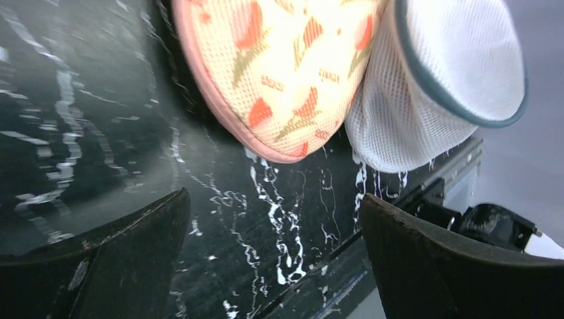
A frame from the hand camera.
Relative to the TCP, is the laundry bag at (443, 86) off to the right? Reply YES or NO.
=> YES.
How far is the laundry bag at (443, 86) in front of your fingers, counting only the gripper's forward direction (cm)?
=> 9.9
